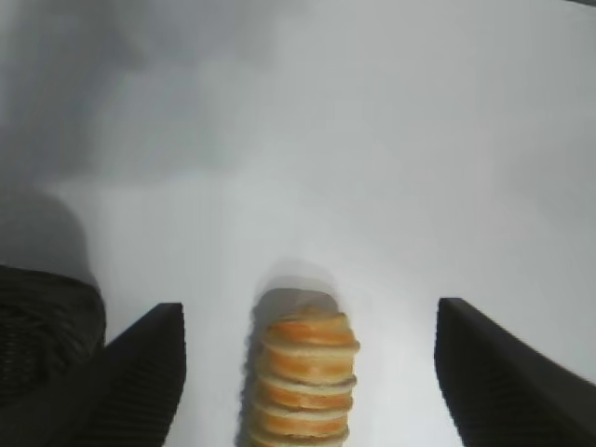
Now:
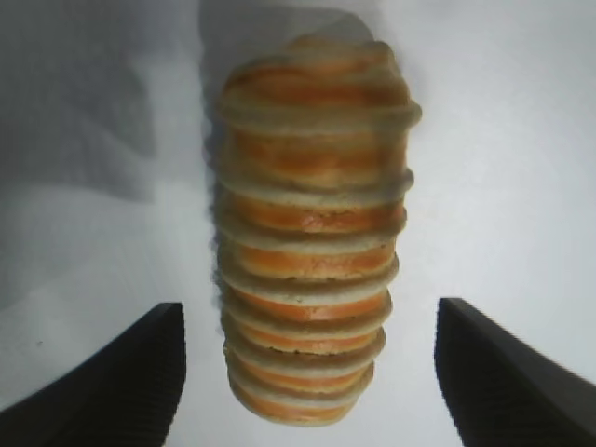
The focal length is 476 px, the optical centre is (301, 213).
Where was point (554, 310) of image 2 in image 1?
out of view
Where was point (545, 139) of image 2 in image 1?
[405, 354]
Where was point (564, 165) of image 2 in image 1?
[418, 367]
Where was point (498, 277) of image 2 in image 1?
[395, 435]
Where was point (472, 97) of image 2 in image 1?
[365, 333]
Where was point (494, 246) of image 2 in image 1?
[390, 415]
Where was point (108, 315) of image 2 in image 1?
out of view
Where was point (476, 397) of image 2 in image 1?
on the gripper
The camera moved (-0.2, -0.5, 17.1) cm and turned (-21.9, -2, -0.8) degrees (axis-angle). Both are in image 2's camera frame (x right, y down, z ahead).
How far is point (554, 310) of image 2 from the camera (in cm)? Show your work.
Same point in image 1: out of view, so can't triangulate
Estimated depth ≈ 19.3 cm
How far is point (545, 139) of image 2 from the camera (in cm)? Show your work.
Same point in image 1: (405, 354)
Lens distortion: small
With the camera's turn undone = (405, 354) rotated by (21.9, 2, 0.8) degrees = (418, 170)
Parallax in x = 418 - 545 = -127 px
Pixels from centre = 418 - 301 = 117 px
Depth = (focal length * move right - pixels from centre * move ahead) / parallax = (476 * (-0.2) - 117 * 17.1) / (-127) = (-95.2 - 2000.7) / (-127) = -2095.9 / (-127) = 16.5 cm
